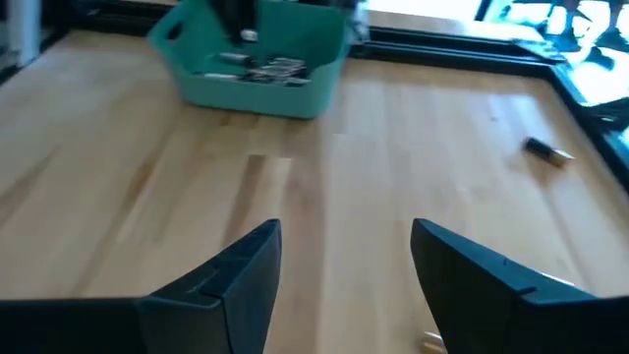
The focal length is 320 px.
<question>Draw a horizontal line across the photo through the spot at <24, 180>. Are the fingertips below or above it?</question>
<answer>below</answer>
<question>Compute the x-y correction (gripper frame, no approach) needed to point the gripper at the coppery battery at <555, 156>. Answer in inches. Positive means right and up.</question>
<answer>+10.0, -1.9</answer>
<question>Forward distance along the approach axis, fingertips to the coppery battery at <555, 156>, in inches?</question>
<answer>9.7</answer>
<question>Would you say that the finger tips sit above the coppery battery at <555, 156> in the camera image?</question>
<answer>no</answer>
